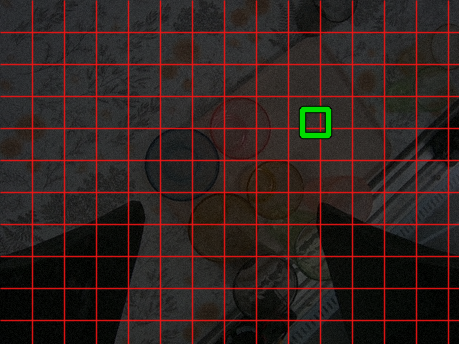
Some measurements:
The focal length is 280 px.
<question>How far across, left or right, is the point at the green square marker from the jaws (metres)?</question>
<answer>Right by 0.151 m</answer>
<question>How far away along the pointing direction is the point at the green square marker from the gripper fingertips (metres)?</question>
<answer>0.305 m</answer>
